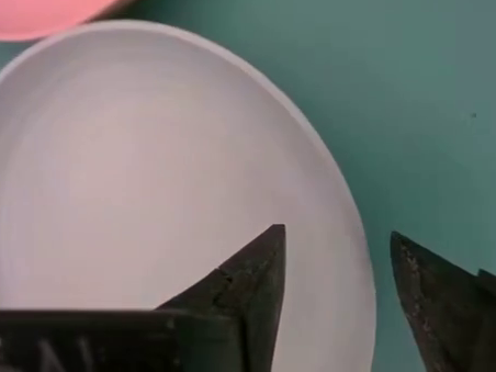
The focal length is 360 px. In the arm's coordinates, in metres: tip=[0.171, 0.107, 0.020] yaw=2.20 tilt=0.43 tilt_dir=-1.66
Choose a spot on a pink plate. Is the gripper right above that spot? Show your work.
Pink plate: pixel (10, 9)
Where the gripper would land: (342, 226)
Offset right in the image ≈ -0.157 m
Offset up in the image ≈ 0.091 m
Image right, in the arm's axes = (cos(yaw), sin(yaw)) = (cos(2.20), sin(2.20)) = (-0.589, 0.808)
Image up, in the arm's axes = (-sin(yaw), cos(yaw)) = (-0.808, -0.589)
Move = offset right × image right + offset up × image up = -0.157 × (-0.589, 0.808) + 0.091 × (-0.808, -0.589) = (0.019, -0.180) m
New position = tip + move = (0.171, 0.107) + (0.019, -0.180) = (0.190, -0.073) m
Distance to move = √(0.019² + (-0.180)²) = 0.181 m
Lined up (within 0.02 m)? 0.181 ≥ 0.02, so no
